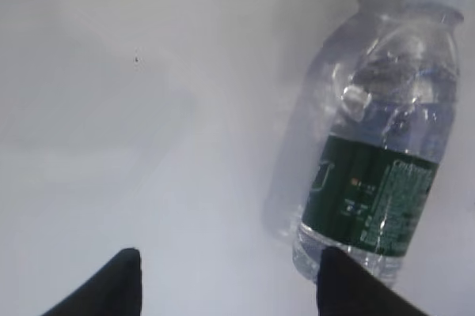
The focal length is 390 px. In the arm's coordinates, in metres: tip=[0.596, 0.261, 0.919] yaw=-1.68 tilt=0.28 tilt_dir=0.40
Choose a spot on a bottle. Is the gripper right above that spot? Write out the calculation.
Bottle: pixel (388, 138)
Going straight down, the gripper lands at: (255, 194)
Error right in the picture ≈ 0.068 m
Error up in the picture ≈ 0.041 m
Picture right, in the arm's axes = (cos(yaw), sin(yaw)) = (cos(-1.68), sin(-1.68)) = (-0.109, -0.994)
Picture up, in the arm's axes = (-sin(yaw), cos(yaw)) = (0.994, -0.109)
Move = error right × picture right + error up × picture up = 0.068 × (-0.109, -0.994) + 0.041 × (0.994, -0.109) = (0.033, -0.072) m
Goal = tip + move = (0.596, 0.261) + (0.033, -0.072) = (0.629, 0.189) m
Length of the move = √(0.033² + (-0.072)²) = 0.079 m
Lined up (within 0.02 m)? 0.079 ≥ 0.02, so no
